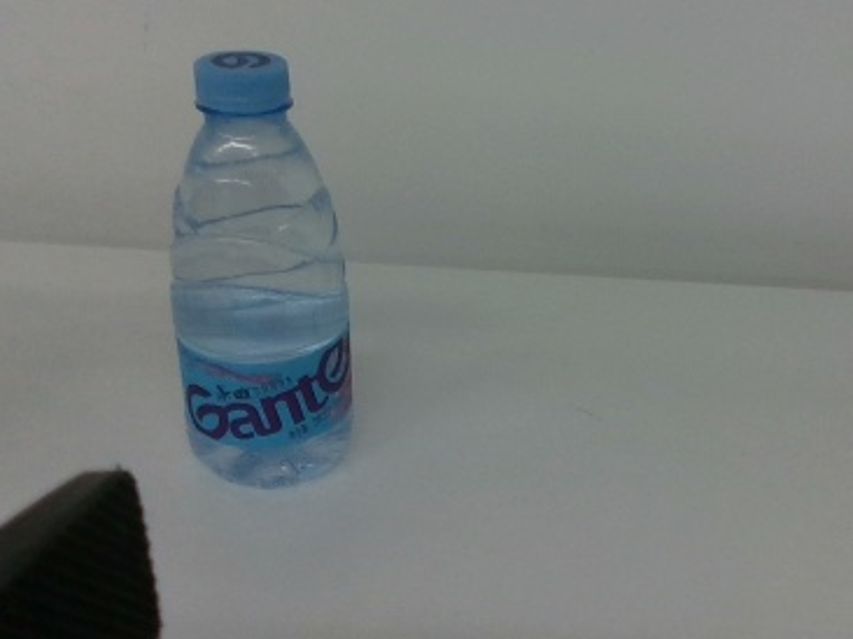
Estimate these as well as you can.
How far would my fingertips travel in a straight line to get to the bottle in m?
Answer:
0.293
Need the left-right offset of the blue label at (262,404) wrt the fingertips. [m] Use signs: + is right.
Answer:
-0.104
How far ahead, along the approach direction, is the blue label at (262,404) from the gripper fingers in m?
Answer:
0.263
